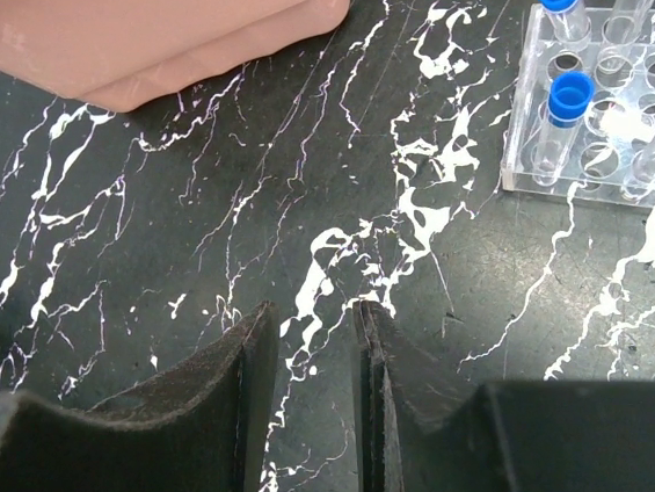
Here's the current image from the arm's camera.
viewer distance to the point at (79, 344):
31 centimetres
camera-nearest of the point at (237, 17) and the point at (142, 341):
The point at (237, 17)
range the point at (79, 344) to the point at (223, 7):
21 centimetres
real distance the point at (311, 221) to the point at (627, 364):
16 centimetres
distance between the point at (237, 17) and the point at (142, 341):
19 centimetres
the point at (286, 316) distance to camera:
27 centimetres
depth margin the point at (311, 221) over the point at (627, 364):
6 centimetres
